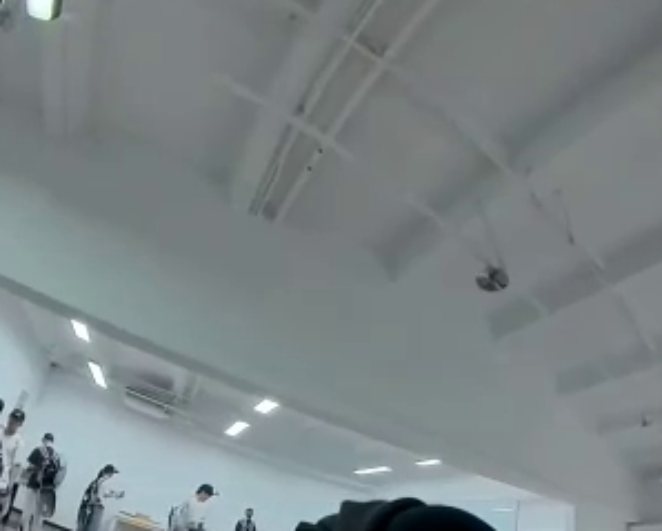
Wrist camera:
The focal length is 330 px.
Q: For this photo, is the surface at (x=618, y=363) or the surface at (x=109, y=367) closer to the camera?
A: surface at (x=618, y=363)
Q: Depth estimate for the surface at (x=372, y=241), please. Measure in m. Leave out the unit.
A: 2.97
Q: Need depth of the surface at (x=632, y=247) from the camera. Measure in m. Leave out the unit.
A: 2.27
Q: Is the surface at (x=276, y=123) more in the foreground than the surface at (x=432, y=365)? (yes/no)
A: Yes.
Q: Does the surface at (x=603, y=401) fall at a range of less than 2 meters from the camera? (yes/no)
A: No.
